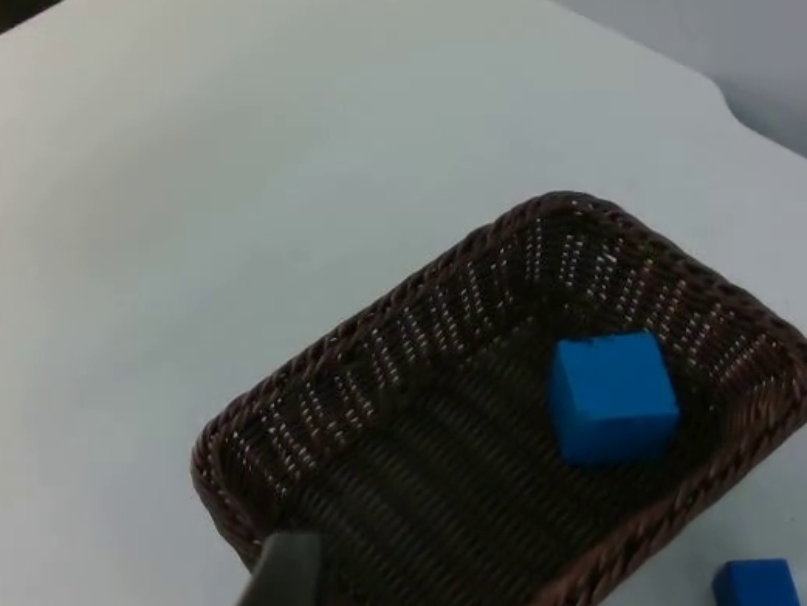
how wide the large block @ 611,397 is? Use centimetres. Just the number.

6.4

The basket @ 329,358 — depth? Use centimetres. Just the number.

50.8

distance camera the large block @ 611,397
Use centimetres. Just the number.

47.8

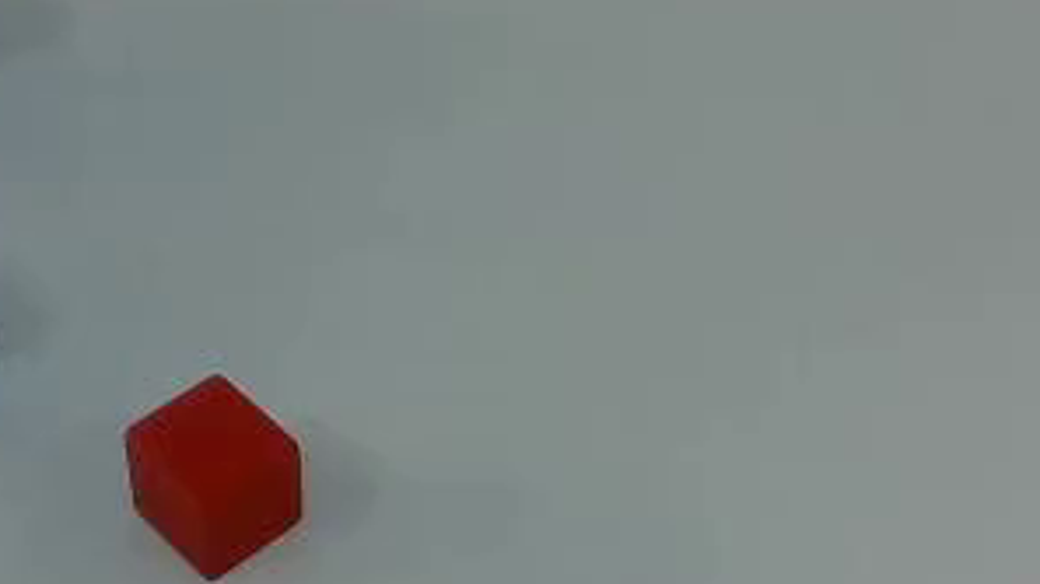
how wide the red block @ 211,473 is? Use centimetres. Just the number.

4.3

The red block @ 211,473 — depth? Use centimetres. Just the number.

47.4

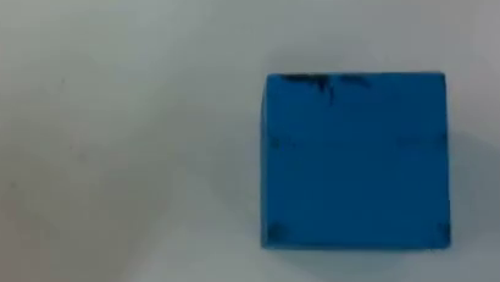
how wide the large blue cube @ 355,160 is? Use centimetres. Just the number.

5.0

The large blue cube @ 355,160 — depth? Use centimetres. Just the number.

20.8

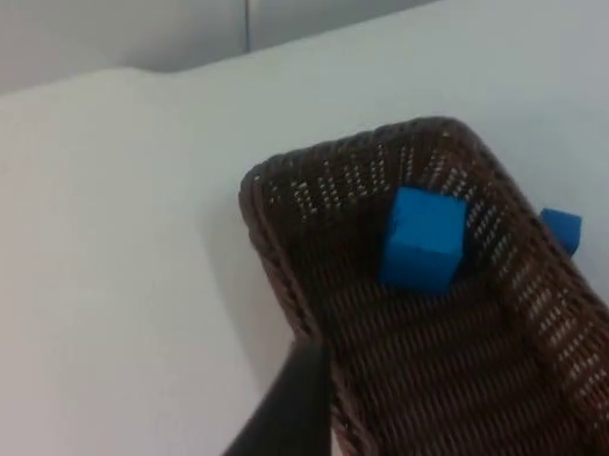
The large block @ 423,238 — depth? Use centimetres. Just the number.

48.0

